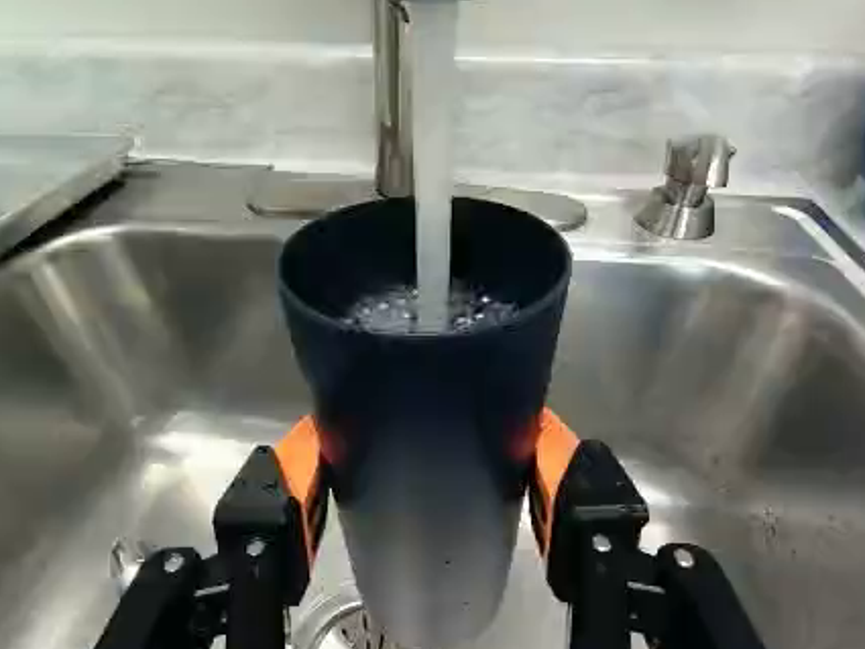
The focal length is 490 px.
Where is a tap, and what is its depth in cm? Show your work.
Position in the image: (678, 206)
Edges: (670, 236), (700, 135)
Span in pixels = √((700 - 670)² + (236 - 135)²) = 105 px
Physical span ≈ 6.6 cm
Depth = focal length × physical span / span in pixels = 490 × 6.6 / 105 = 30.8 cm
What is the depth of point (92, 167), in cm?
38.3
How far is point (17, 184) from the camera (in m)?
0.444
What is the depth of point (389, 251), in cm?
14.3
